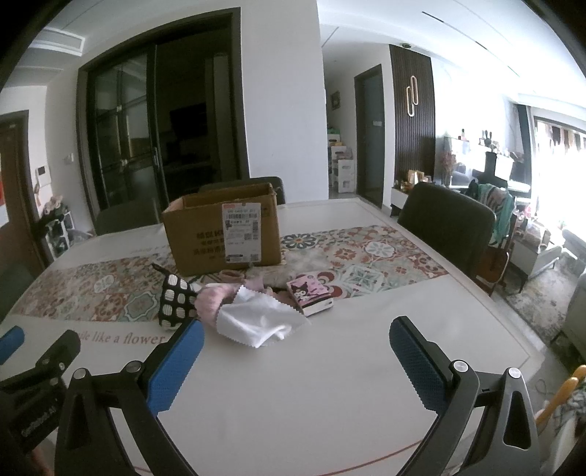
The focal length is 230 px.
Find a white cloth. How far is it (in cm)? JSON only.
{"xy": [255, 319], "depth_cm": 29.3}
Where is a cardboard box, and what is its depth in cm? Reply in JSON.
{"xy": [224, 229], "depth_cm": 42.5}
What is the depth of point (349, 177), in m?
3.693
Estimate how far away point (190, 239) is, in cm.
42.1
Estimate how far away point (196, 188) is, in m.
1.706
